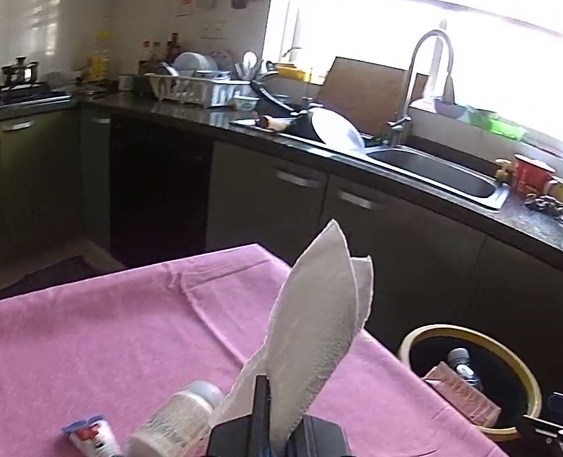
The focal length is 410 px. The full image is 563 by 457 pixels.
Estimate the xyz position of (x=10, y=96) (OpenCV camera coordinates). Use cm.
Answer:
(-125.6, -67.8, 153.9)

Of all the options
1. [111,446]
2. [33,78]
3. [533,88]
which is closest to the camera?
[111,446]

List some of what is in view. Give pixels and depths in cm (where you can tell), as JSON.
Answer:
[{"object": "bin", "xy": [469, 378]}, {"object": "pink tablecloth", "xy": [120, 333], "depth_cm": 41.7}]

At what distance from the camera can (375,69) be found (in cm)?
145.9

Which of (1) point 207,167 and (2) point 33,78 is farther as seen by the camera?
(2) point 33,78

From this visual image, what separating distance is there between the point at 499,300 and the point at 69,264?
1828 millimetres

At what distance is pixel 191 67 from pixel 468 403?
5.502 feet

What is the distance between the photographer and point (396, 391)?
400mm

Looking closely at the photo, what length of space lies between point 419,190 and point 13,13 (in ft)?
7.04

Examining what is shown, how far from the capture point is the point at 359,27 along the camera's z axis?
1.54m

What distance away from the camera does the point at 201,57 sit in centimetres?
168.0

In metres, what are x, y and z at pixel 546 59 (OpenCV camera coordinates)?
(0.933, -0.643, 1.141)

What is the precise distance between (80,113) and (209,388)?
5.740ft

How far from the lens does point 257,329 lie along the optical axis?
46.3 cm

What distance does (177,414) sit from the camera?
279 mm

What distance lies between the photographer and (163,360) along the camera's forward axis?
1.285 feet

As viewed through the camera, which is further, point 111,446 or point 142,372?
point 142,372

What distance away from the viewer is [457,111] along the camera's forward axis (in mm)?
1317
